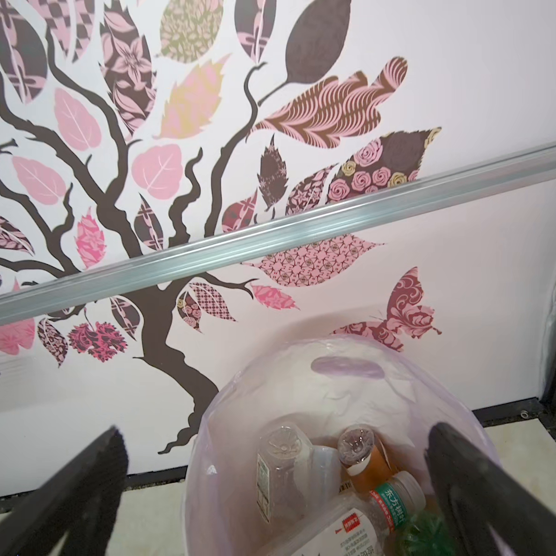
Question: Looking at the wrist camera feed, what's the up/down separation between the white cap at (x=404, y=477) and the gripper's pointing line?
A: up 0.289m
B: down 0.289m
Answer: B

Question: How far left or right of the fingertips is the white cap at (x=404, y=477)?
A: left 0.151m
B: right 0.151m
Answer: B

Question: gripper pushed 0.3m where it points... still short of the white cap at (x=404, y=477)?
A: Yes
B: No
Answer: B

